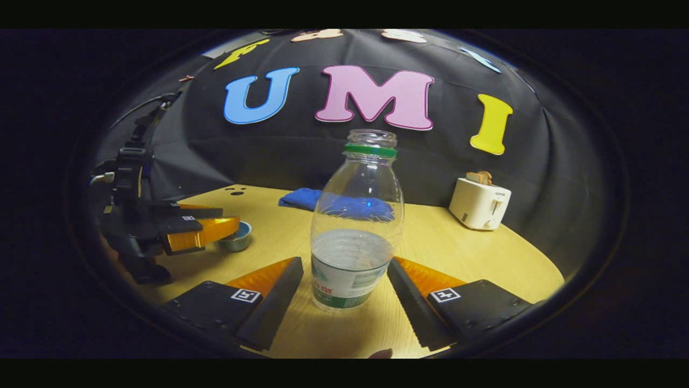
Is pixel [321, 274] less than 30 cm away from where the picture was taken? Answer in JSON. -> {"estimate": true}
